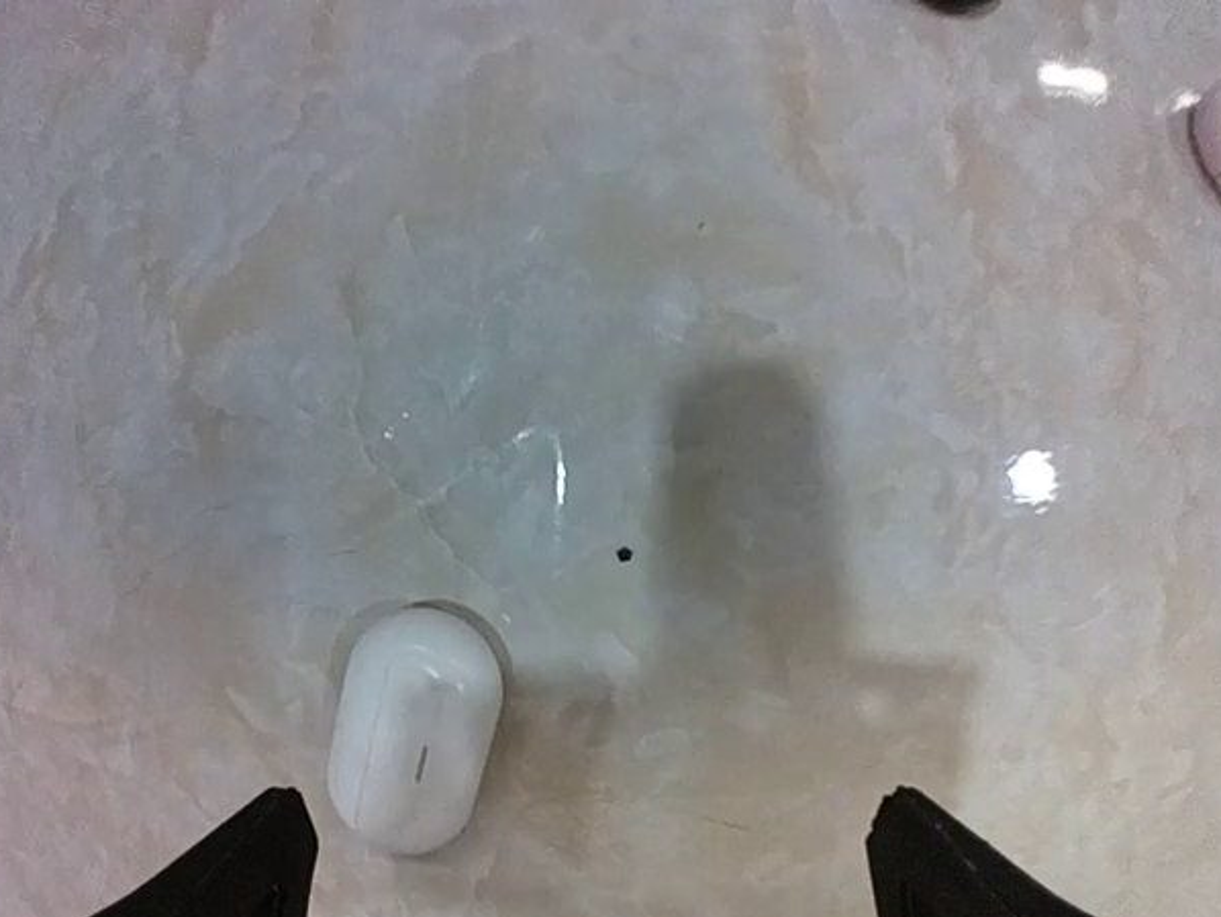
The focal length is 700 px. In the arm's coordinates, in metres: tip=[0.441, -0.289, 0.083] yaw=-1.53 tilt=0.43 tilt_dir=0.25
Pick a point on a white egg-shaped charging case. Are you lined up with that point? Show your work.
White egg-shaped charging case: at (419, 709)
Spot straight below the gripper: (620, 684)
Gap right in the image ≈ -0.046 m
Gap up in the image ≈ -0.002 m
Image right, in the arm's axes = (cos(yaw), sin(yaw)) = (cos(-1.53), sin(-1.53)) = (0.041, -0.999)
Image up, in the arm's axes = (-sin(yaw), cos(yaw)) = (0.999, 0.041)
Move = gap right × image right + gap up × image up = -0.046 × (0.041, -0.999) + (-0.002) × (0.999, 0.041) = (-0.004, 0.046) m
Goal = tip + move = (0.441, -0.289) + (-0.004, 0.046) = (0.437, -0.243) m
Length of the move = √((-0.004)² + 0.046²) = 0.046 m
Lined up (within 0.02 m)? 0.046 ≥ 0.02, so no
